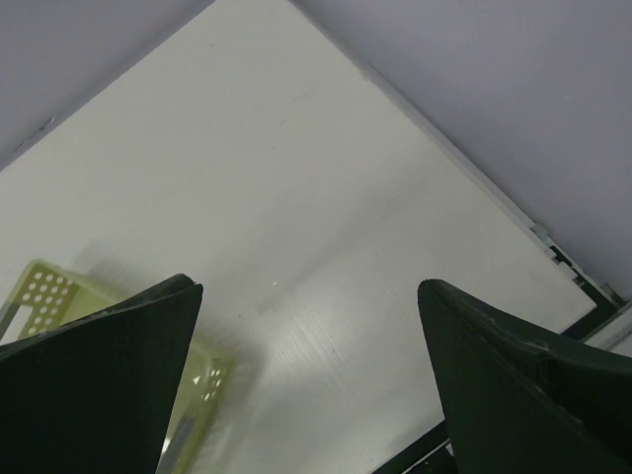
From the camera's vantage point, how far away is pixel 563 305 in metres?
0.409

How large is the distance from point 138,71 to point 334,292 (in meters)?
0.505

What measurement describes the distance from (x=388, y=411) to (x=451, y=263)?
179 mm

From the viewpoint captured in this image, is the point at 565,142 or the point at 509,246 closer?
the point at 565,142

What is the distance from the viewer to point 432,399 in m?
0.412

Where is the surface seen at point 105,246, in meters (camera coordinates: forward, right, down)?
(0.563, -0.305, 0.018)

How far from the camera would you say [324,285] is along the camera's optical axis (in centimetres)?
47.2

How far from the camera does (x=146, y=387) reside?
0.336ft

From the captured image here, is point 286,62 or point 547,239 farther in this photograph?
point 286,62

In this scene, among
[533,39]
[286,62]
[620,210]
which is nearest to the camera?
[533,39]

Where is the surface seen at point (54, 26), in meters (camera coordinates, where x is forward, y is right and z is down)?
(0.571, -0.385, -0.309)

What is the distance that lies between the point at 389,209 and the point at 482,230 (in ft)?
0.360

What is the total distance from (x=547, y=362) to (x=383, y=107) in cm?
49.4

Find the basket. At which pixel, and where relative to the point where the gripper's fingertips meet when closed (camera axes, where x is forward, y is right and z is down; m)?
(39,286), offset (0.352, -0.355, 0.050)

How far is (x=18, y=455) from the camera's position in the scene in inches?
2.42

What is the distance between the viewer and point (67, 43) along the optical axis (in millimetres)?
598

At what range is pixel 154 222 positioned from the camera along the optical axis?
55.4 centimetres

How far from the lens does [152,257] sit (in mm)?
539
